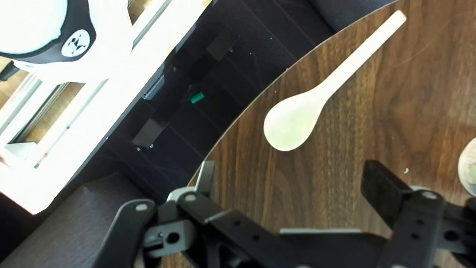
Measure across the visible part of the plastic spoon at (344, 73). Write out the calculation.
Physical size: about 15.1 cm
Opposite edges: (268, 142), (406, 19)
Size in pixels = sqrt((406 - 268)^2 + (142 - 19)^2) = 185 px
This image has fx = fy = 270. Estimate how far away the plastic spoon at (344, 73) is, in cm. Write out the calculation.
Depth = focal length * physical size / size in pixels = 270 * 15.1 / 185 = 22.0 cm
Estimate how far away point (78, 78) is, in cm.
40.4
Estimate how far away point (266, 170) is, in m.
0.23
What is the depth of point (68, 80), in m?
0.41
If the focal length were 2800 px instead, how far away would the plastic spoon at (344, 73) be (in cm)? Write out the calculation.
Depth = focal length * physical size / size in pixels = 2800 * 15.1 / 185 = 228.5 cm
